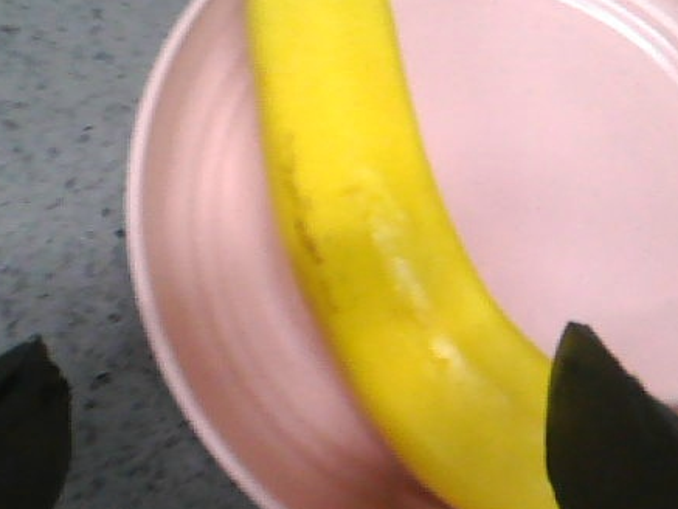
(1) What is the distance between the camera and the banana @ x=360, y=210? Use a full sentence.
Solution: The range from the camera to the banana @ x=360, y=210 is 16.6 cm.
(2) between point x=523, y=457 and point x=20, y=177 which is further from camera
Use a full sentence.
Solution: When point x=523, y=457 and point x=20, y=177 are compared by camera distance, the farther is point x=20, y=177.
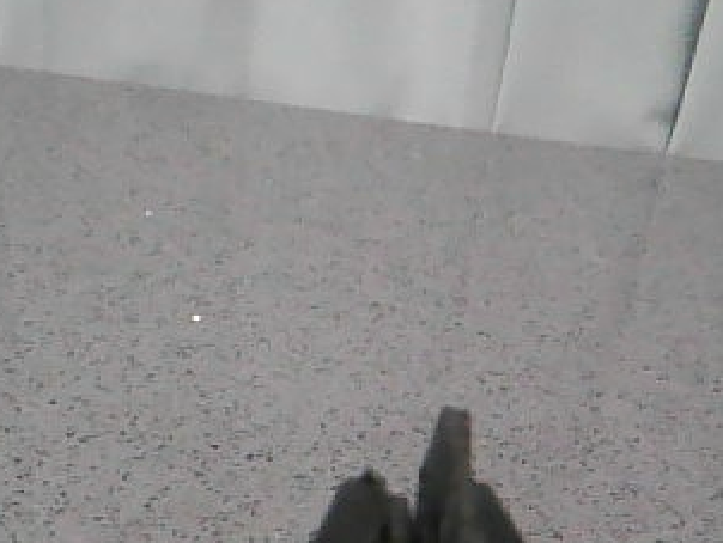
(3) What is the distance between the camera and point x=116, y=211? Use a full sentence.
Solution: The range from the camera to point x=116, y=211 is 59.3 cm.
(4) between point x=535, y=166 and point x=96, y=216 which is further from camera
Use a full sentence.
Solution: When point x=535, y=166 and point x=96, y=216 are compared by camera distance, the farther is point x=535, y=166.
